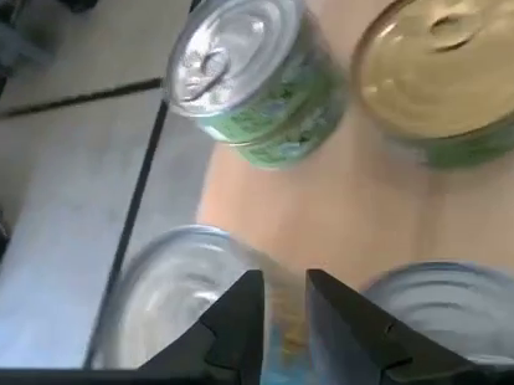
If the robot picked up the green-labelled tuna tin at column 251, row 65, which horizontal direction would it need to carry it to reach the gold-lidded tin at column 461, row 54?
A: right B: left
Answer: A
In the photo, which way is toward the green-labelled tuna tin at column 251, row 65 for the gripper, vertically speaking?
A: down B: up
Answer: B
